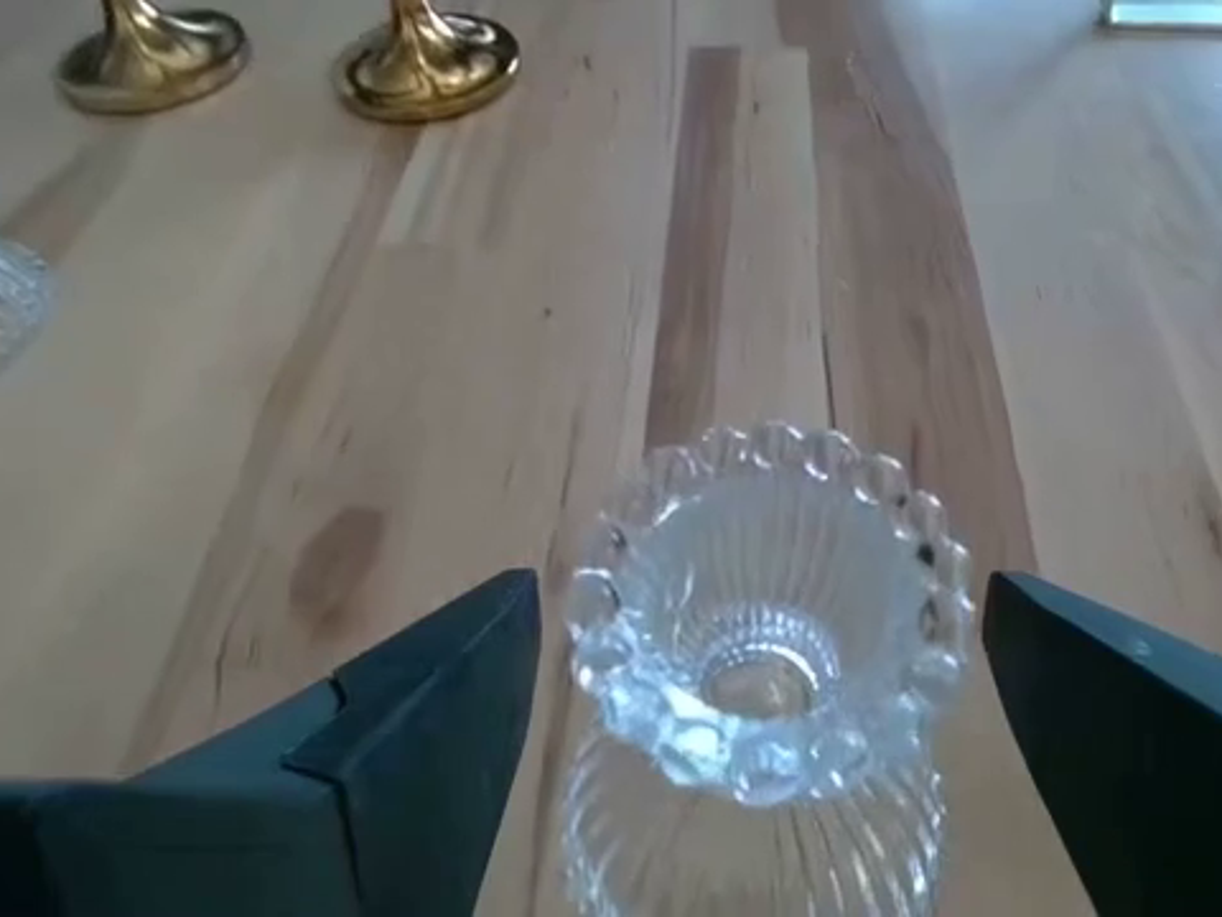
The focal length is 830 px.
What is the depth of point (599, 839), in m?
0.151
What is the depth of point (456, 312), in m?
0.231
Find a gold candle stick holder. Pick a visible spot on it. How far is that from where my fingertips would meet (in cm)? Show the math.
Where the fingertips would meet: at (783, 604), depth ≈ 10.9 cm
Gold candle stick holder: at (161, 59), depth ≈ 29.7 cm
Forward = object depth - fingertip depth = 29.7 - 10.9 = 18.8 cm
Right of the fingertips ≈ -20.7 cm
Down from the fingertips ≈ -16.5 cm
Straight-line distance = √(forward² + right² + down²) = √(18.8² + (-20.7)² + (-16.5)²) = 32.5 cm
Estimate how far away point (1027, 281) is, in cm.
23.2
